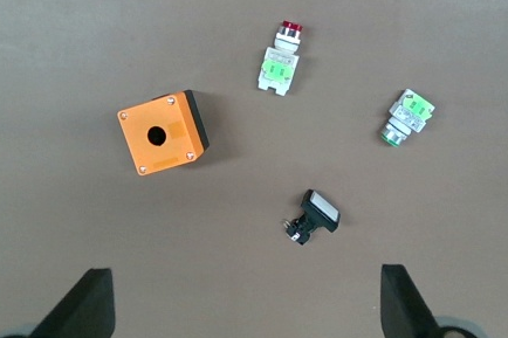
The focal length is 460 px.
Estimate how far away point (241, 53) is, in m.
0.54
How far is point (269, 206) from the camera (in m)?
0.57
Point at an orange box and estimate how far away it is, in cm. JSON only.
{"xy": [164, 130], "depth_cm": 49.5}
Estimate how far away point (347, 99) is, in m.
0.54
